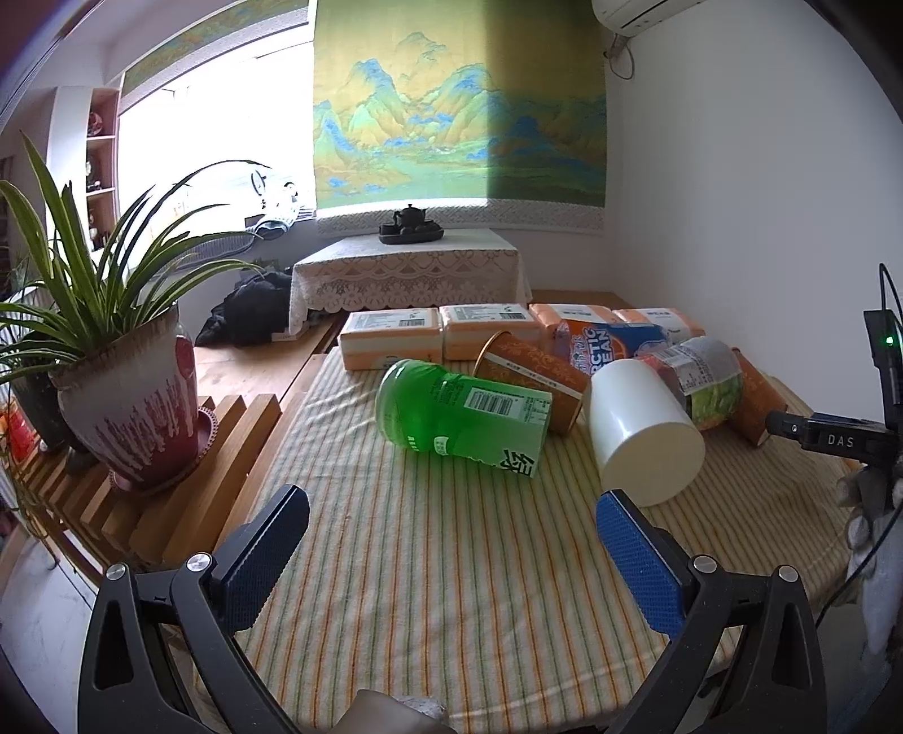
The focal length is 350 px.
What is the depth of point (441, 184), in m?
1.471
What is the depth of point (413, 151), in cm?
137.3
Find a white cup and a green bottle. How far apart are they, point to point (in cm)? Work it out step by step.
White cup: pixel (644, 429), depth ≈ 17.6 cm
Green bottle: pixel (463, 413), depth ≈ 22.2 cm
Difference across the image ≈ 10.3 cm
Depth difference = 22.2 − 17.6 = 4.6 cm
Distance = √(difference across the image² + depth difference²) = √(10.3² + 4.6²) = 11.3 cm
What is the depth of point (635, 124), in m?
1.153
